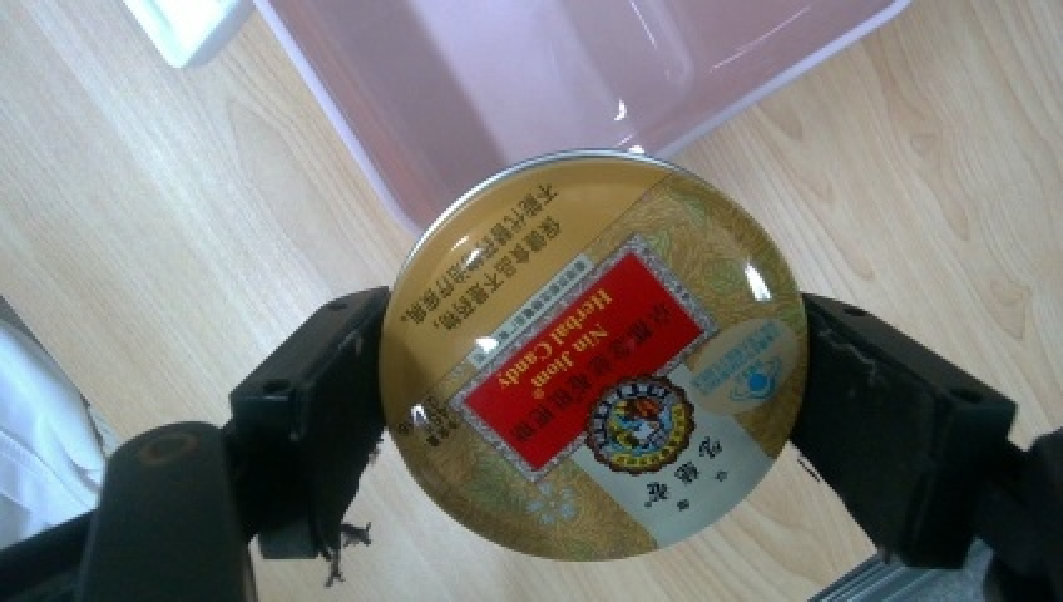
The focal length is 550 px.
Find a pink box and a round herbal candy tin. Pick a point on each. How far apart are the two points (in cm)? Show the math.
Pink box: at (462, 86), depth ≈ 24.6 cm
Round herbal candy tin: at (595, 357), depth ≈ 8.1 cm
Offset across the image ≈ 11.2 cm
Depth offset = 24.6 - 8.1 = 16.5 cm
Distance = sqrt(offset across the image^2 + depth offset^2) = sqrt(11.2^2 + 16.5^2) = 19.9 cm
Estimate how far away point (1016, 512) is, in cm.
6.1
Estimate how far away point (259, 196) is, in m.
0.242
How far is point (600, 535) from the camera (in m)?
0.087
